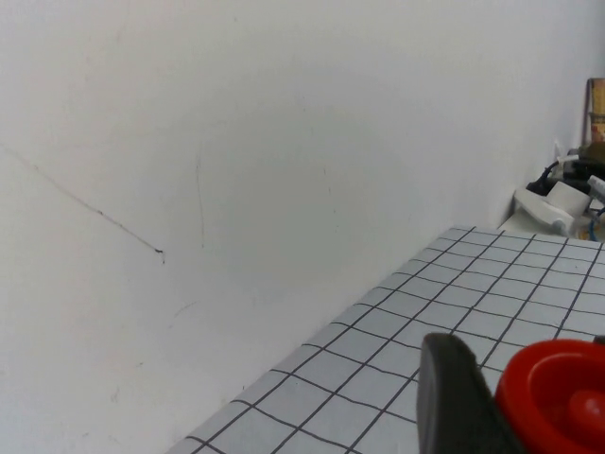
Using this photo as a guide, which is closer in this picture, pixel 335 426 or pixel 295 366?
pixel 335 426

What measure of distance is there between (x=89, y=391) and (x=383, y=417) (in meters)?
0.189

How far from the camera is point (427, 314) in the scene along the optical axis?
516mm

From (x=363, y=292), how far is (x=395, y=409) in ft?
0.555

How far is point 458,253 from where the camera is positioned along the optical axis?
0.651 metres

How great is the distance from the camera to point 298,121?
0.411 m

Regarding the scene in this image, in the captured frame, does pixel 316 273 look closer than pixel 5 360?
No

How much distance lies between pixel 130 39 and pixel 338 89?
0.200 meters

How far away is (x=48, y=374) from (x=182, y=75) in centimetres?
16.8

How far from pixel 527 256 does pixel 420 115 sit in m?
0.199

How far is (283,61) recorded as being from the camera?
384 millimetres

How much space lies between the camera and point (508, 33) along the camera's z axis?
750 mm

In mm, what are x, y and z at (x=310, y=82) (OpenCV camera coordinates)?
(4, -108, 415)

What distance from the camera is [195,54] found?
1.047 ft

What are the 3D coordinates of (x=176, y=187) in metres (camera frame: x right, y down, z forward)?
(-0.073, -0.025, 0.327)

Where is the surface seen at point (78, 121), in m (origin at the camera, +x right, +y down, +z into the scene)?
(-0.105, -0.051, 0.268)

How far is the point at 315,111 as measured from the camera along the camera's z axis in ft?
1.400

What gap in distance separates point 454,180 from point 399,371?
0.325 m

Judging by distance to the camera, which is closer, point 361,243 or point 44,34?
point 44,34

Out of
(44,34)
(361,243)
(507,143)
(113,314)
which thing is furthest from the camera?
(507,143)

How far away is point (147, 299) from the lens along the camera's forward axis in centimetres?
32.4

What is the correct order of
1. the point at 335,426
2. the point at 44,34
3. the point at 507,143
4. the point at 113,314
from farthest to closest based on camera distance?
1. the point at 507,143
2. the point at 335,426
3. the point at 113,314
4. the point at 44,34

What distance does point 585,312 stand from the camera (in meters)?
0.506
